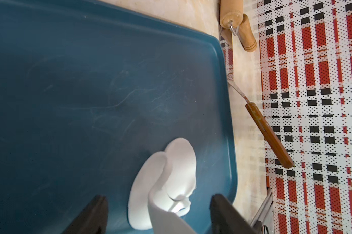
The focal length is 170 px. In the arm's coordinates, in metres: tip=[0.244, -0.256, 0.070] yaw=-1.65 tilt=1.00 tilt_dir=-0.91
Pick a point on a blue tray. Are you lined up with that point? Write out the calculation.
Blue tray: pixel (42, 76)
Going straight down, the gripper lands at: (105, 186)
Gap right in the image ≈ -0.046 m
Gap up in the image ≈ 0.069 m
Image right, in the arm's axes = (cos(yaw), sin(yaw)) = (cos(-1.65), sin(-1.65)) = (-0.079, -0.997)
Image up, in the arm's axes = (-sin(yaw), cos(yaw)) = (0.997, -0.079)
Move = gap right × image right + gap up × image up = -0.046 × (-0.079, -0.997) + 0.069 × (0.997, -0.079) = (0.072, 0.040) m
Goal = tip + move = (0.244, -0.256) + (0.072, 0.040) = (0.316, -0.216) m
Distance to move = √(0.072² + 0.040²) = 0.082 m
Lined up (within 0.02 m)? 0.082 ≥ 0.02, so no
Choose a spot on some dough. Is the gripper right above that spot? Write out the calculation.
Dough: pixel (177, 168)
Going straight down, the gripper lands at: (105, 186)
Gap right in the image ≈ 0.085 m
Gap up in the image ≈ 0.001 m
Image right, in the arm's axes = (cos(yaw), sin(yaw)) = (cos(-1.65), sin(-1.65)) = (-0.079, -0.997)
Image up, in the arm's axes = (-sin(yaw), cos(yaw)) = (0.997, -0.079)
Move = gap right × image right + gap up × image up = 0.085 × (-0.079, -0.997) + 0.001 × (0.997, -0.079) = (-0.006, -0.085) m
Goal = tip + move = (0.244, -0.256) + (-0.006, -0.085) = (0.238, -0.341) m
Distance to move = √((-0.006)² + (-0.085)²) = 0.085 m
Lined up (within 0.02 m)? 0.085 ≥ 0.02, so no
